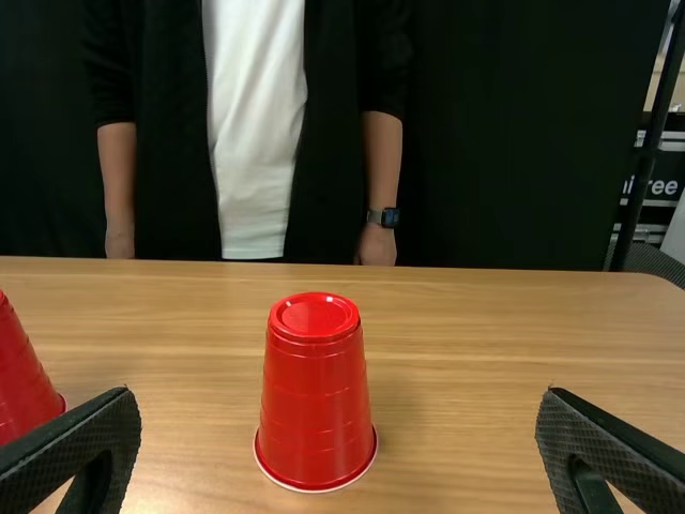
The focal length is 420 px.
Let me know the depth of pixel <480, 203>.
884 mm
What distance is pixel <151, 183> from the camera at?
670 mm
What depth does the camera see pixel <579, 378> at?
399 mm
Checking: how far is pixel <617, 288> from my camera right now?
584 mm
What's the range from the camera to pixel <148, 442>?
321 mm
